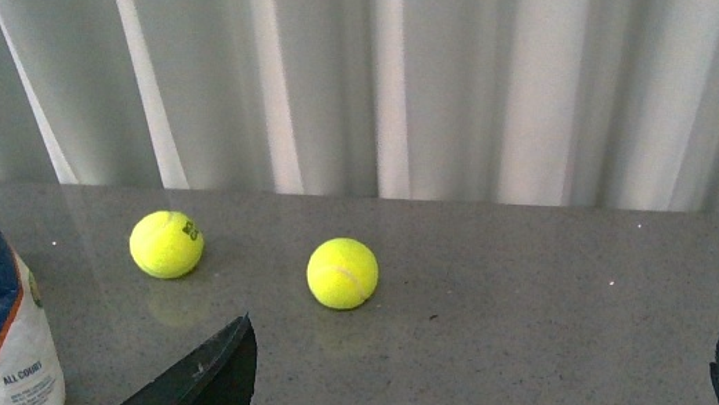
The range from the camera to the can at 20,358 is 36 centimetres.
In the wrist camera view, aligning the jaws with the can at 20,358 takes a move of 28 centimetres left and 19 centimetres down.
